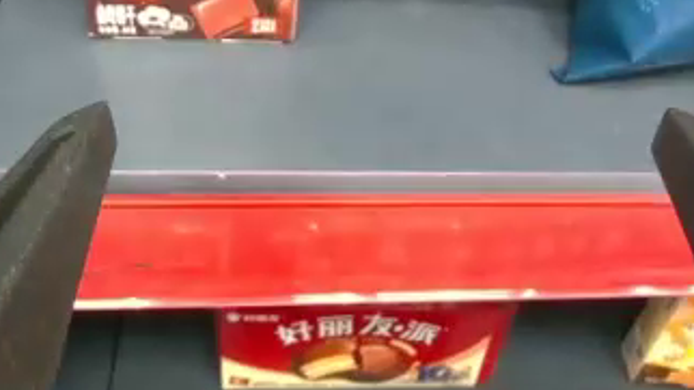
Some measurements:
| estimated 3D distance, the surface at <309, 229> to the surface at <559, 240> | 0.096 metres |
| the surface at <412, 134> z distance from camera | 0.279 metres |
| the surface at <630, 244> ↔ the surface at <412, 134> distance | 0.094 metres |
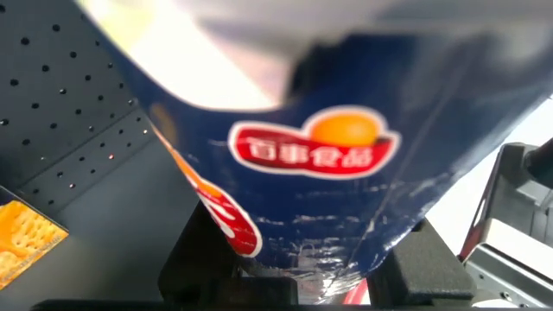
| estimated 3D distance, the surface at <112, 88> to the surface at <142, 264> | 0.184 metres |
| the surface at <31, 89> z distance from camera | 0.234 metres |
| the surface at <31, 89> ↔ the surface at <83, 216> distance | 0.141 metres |
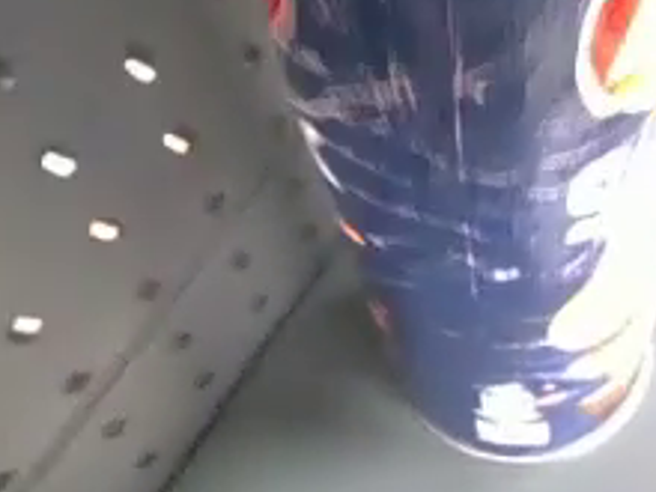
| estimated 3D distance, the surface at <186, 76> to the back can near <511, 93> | 0.086 metres |
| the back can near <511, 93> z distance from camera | 0.122 metres |
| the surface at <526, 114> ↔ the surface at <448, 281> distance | 0.046 metres |
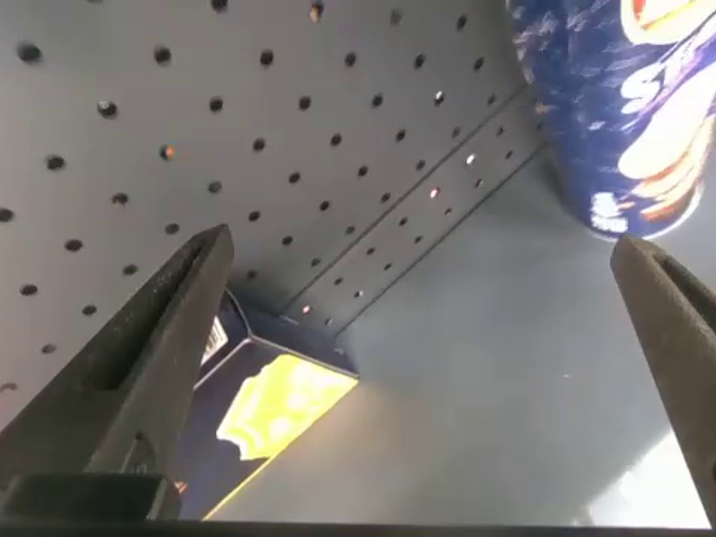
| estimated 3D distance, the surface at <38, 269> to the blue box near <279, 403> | 0.129 metres |
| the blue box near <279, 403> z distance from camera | 0.261 metres |
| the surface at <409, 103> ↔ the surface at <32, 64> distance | 0.143 metres |
